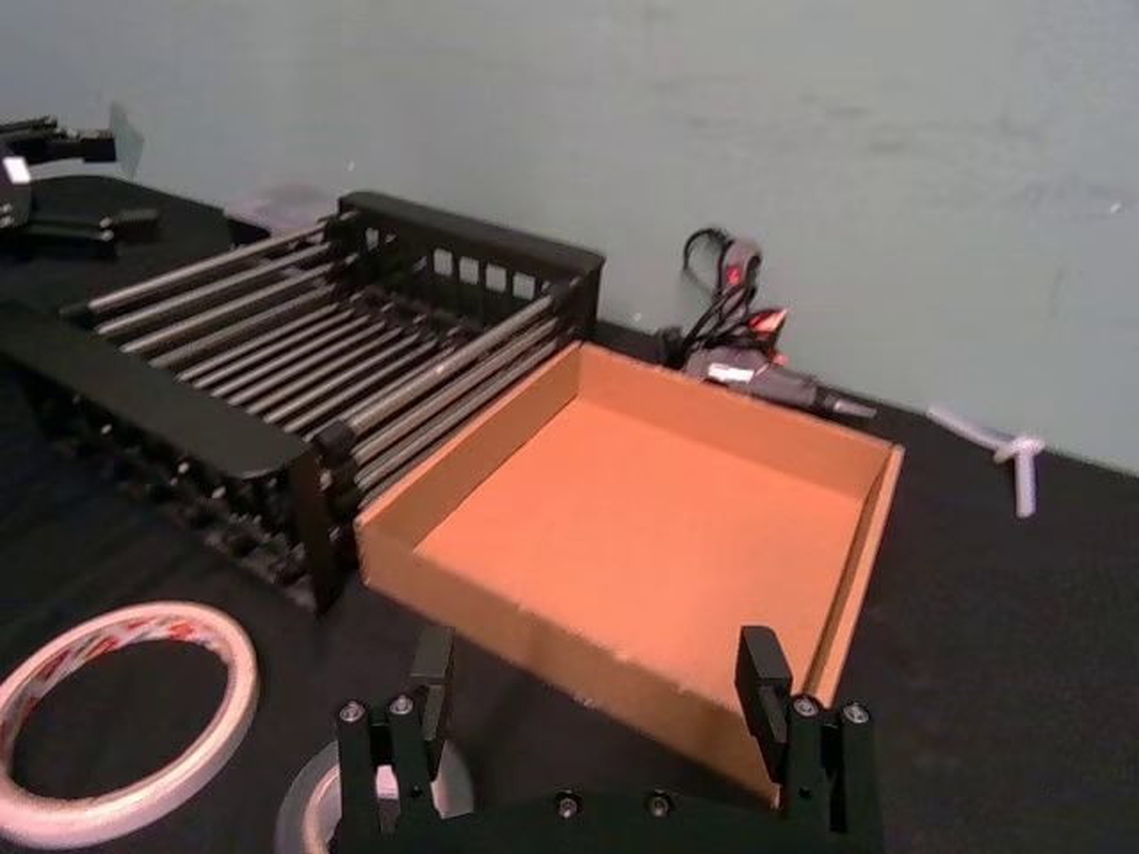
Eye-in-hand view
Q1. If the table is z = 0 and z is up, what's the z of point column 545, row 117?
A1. It's 5.7 inches up.

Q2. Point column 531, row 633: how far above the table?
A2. It's 1.0 inches up.

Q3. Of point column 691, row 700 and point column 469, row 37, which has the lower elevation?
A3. It's point column 691, row 700.

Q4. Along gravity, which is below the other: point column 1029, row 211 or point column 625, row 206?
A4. Point column 625, row 206 is lower.

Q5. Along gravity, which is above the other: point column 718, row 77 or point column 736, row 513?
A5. It's point column 718, row 77.

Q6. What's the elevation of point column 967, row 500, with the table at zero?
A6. It's 0.0 inches up.

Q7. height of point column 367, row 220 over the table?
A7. Its height is 3.0 inches.

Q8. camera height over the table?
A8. The camera is at 9.8 inches.

